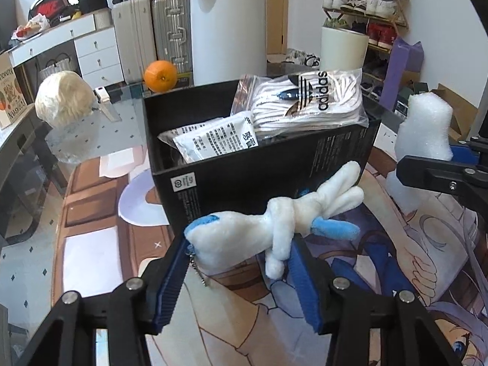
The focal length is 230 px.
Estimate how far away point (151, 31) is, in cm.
142.2
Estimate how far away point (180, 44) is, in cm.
157.0
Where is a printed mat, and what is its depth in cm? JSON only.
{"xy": [291, 349], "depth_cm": 10.8}
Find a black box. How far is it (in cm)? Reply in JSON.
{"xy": [263, 173], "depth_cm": 14.2}
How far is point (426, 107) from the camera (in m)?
0.095
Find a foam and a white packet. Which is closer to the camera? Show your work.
Foam: pixel (425, 143), depth ~ 10.3 cm
White packet: pixel (214, 136), depth ~ 17.8 cm
Comparison: 10.3 < 17.8
Answer: foam
